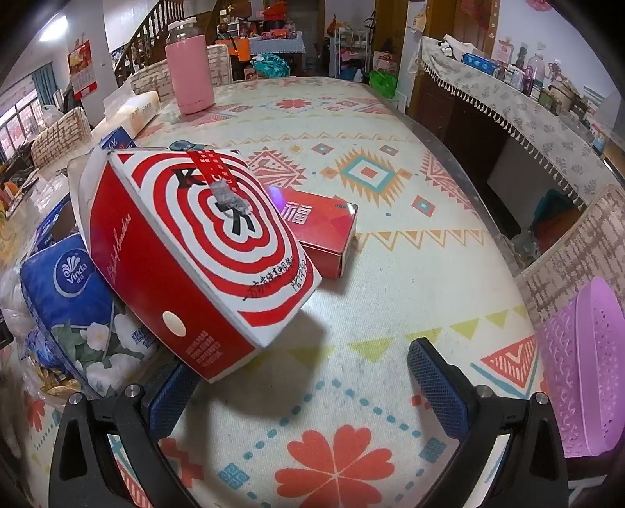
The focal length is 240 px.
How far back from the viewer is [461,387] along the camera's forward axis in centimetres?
6.5

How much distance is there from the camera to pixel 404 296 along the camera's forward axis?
0.127 meters

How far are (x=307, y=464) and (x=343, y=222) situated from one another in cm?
12.0

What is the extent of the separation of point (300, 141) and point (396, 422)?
0.249 meters

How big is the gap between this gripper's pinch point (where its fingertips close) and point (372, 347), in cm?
3.5

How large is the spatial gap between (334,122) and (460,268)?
226mm

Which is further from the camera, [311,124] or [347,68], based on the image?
[347,68]

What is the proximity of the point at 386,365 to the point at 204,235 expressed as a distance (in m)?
0.098

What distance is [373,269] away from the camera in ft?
0.449

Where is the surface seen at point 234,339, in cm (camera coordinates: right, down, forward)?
(-2.0, 1.9, 6.2)

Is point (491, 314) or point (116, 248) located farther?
point (491, 314)

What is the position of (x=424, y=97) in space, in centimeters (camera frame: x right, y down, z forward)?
(71.1, -105.4, 105.6)

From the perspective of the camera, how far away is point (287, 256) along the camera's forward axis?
3.39 inches

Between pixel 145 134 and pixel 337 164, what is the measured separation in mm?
337

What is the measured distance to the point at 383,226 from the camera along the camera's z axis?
0.156 m

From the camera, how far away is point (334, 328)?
0.118 metres

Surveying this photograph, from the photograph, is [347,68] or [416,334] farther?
[347,68]

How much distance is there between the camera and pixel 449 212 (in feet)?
0.549

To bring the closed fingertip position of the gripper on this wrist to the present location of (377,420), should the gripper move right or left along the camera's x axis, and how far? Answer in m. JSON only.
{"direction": "right", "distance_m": 0.031}

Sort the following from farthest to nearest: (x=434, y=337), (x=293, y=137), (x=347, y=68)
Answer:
(x=347, y=68)
(x=293, y=137)
(x=434, y=337)

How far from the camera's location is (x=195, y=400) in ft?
0.313

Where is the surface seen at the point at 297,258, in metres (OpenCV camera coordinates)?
(-0.004, -0.004, 0.090)

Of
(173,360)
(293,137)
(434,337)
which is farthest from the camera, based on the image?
(293,137)

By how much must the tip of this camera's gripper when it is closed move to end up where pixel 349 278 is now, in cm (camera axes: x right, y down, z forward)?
(2.2, -3.2, 0.4)

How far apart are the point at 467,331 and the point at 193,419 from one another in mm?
154

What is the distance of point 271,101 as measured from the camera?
310 millimetres

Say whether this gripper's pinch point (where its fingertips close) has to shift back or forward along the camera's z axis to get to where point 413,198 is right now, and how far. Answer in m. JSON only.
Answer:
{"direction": "forward", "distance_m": 0.045}
